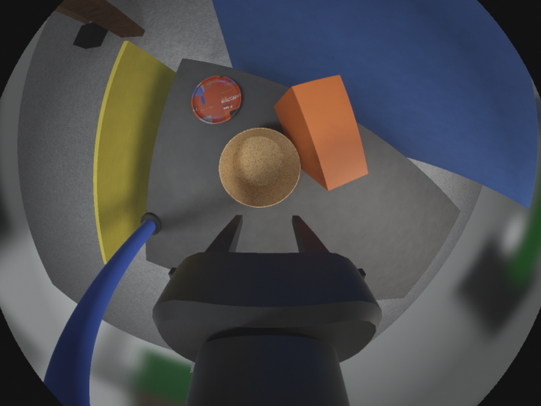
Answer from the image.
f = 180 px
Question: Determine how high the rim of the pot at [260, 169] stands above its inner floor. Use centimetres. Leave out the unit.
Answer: 12

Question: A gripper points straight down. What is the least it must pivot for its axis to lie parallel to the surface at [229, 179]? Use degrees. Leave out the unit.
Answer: 10

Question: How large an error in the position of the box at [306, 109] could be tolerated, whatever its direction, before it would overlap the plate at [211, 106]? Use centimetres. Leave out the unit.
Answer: 10

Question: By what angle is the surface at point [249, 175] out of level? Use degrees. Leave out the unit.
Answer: 0

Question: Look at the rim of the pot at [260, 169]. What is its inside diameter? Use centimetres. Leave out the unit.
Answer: 20

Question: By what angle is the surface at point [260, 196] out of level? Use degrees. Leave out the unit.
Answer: 80

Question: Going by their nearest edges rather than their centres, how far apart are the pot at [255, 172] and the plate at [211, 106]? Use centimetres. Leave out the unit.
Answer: 7

